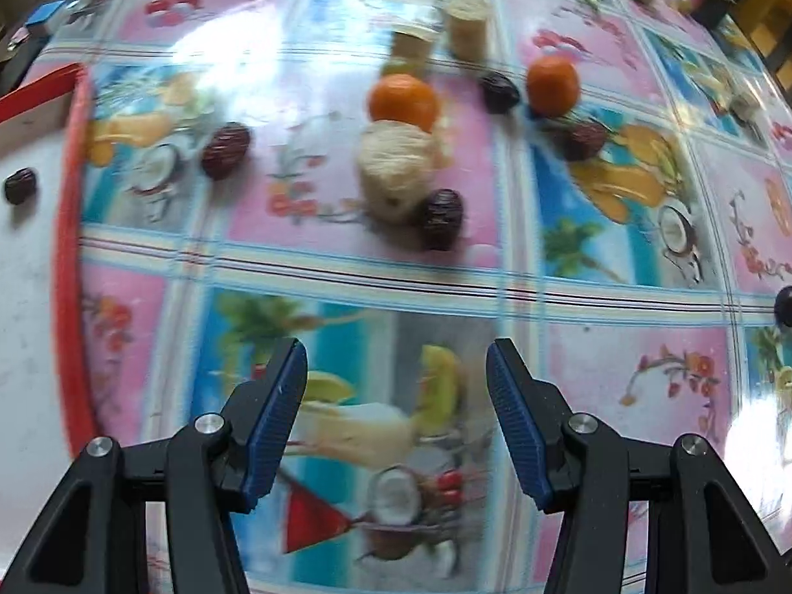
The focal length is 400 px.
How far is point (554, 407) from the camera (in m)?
0.083
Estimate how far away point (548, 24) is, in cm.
26.6
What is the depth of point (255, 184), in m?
0.186
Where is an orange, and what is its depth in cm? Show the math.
Pixel: (402, 98)
Edge pixels: (369, 92), (439, 108)
Size in the image = √((439 − 369)² + (108 − 92)²) = 72 px
True size ≈ 3.5 cm
Distance = focal length × true size ÷ size in the image = 400 × 3.5 ÷ 72 = 19.4 cm
